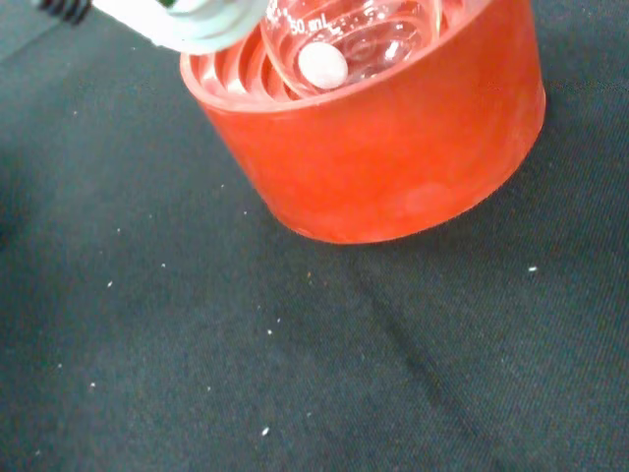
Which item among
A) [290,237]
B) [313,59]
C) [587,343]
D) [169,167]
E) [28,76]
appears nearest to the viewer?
[587,343]

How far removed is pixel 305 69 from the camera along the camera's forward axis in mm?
154

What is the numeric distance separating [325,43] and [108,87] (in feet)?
0.577

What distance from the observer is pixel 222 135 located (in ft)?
0.544

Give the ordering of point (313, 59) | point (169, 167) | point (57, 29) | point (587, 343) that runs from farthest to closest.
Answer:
point (57, 29) → point (169, 167) → point (313, 59) → point (587, 343)

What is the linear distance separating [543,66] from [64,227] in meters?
0.178

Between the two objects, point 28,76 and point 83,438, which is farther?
point 28,76

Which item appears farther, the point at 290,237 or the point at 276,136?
the point at 290,237

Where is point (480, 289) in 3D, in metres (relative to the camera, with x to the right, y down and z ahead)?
(0.039, 0.013, 0.146)

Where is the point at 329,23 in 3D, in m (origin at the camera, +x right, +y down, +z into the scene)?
(0.003, -0.055, 0.155)

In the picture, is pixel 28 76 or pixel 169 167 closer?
pixel 169 167

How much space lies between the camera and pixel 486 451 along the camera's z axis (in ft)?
0.400

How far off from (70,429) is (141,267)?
54 mm

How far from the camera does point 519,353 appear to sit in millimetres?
132

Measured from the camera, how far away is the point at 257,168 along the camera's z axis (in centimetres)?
16.2

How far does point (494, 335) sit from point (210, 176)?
0.395 ft

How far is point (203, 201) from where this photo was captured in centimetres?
20.9

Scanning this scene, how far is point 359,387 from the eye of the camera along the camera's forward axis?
141 mm

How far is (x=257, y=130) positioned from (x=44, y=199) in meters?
0.142

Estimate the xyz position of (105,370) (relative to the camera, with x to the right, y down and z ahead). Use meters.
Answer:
(-0.061, 0.039, 0.175)

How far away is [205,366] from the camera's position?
16.2cm

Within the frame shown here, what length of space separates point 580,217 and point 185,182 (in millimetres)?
134

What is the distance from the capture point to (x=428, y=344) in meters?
0.142
